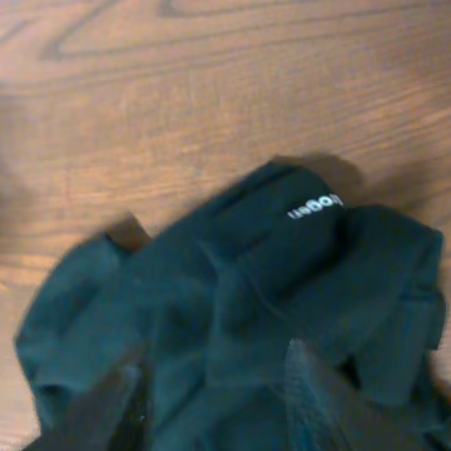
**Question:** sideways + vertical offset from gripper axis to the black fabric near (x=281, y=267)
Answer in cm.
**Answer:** 4.2 centimeters right and 7.1 centimeters down

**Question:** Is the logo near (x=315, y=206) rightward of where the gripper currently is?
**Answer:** Yes

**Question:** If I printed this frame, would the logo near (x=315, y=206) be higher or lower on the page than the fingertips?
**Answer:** Higher

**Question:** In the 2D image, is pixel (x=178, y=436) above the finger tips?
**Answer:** No

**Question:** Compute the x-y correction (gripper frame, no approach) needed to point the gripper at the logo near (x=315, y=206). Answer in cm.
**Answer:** 6.6 centimeters right and 3.5 centimeters down

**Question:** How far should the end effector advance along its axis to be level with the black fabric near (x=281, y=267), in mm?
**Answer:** 168 millimeters

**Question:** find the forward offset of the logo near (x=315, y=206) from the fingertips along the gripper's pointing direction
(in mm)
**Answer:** 192 millimeters

